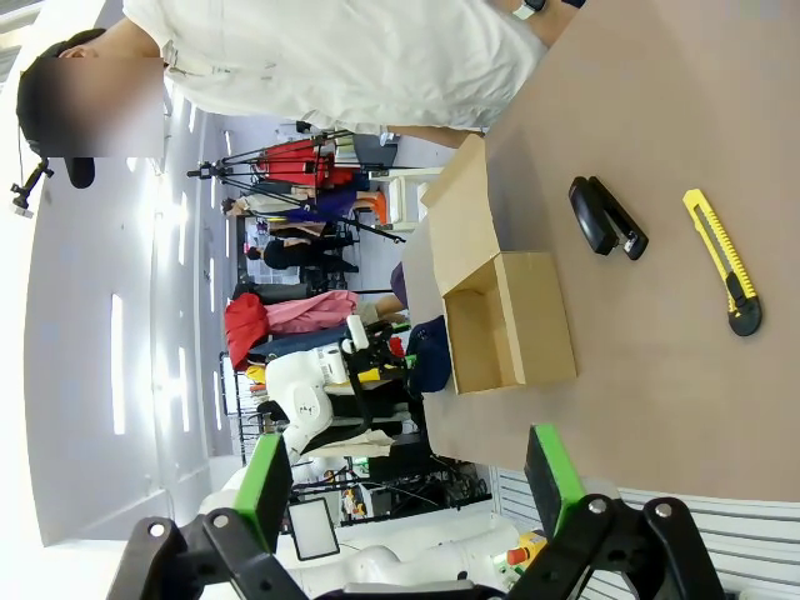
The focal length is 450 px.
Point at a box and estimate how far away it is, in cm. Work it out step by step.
Position in the image: (493, 324)
Opposite edges: (470, 136), (517, 385)
Size in the image = sqrt((517 - 470)^2 + (385 - 136)^2) = 253 px
Real size ≈ 41.5 cm
Depth = focal length * real size / size in the image = 450 * 41.5 / 253 = 73.8 cm
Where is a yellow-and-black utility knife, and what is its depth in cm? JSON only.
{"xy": [745, 315], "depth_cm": 31.0}
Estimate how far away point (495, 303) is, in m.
0.790
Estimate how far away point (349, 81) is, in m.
0.656
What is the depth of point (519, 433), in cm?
74.2
